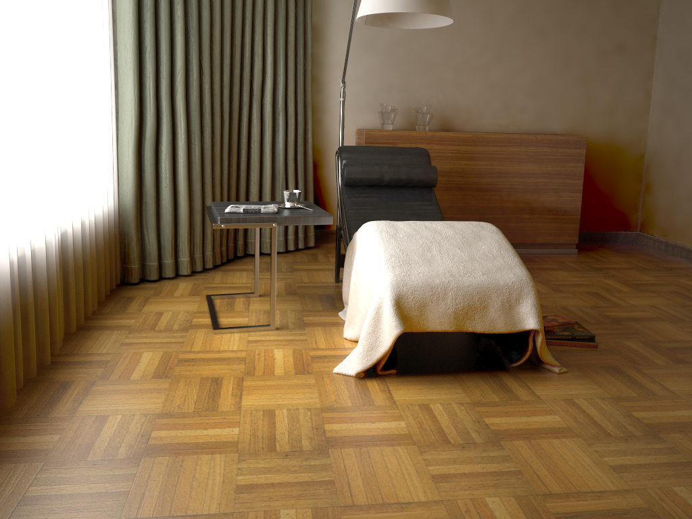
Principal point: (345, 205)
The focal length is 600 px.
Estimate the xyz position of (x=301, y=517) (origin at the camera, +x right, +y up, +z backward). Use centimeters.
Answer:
(-11, -75, -143)

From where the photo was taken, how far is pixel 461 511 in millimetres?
1470

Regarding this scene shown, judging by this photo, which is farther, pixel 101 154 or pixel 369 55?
pixel 369 55

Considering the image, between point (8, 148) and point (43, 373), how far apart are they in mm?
856

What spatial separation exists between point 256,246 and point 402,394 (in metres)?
1.34

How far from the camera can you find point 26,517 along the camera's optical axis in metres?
1.40

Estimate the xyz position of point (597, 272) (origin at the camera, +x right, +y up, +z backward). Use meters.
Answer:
(1.68, -0.45, -3.98)

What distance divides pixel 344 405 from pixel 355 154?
6.25 ft

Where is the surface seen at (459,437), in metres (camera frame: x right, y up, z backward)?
(0.35, -0.71, -1.82)

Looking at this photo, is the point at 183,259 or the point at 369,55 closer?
the point at 183,259

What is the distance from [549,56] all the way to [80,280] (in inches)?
151

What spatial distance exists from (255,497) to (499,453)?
28.2 inches

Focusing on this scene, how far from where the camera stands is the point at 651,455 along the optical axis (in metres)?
1.75

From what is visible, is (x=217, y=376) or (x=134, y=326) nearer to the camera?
(x=217, y=376)

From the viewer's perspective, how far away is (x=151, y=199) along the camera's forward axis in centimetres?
337

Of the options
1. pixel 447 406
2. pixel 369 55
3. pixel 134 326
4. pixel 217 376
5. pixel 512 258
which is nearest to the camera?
pixel 447 406

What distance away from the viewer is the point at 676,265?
4.28 metres

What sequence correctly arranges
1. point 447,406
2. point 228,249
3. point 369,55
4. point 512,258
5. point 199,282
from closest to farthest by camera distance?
point 447,406 < point 512,258 < point 199,282 < point 228,249 < point 369,55

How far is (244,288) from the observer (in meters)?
3.35

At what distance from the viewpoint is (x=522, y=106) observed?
4788mm

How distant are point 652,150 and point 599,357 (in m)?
3.02

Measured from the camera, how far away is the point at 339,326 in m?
2.78

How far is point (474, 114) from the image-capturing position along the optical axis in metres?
4.74
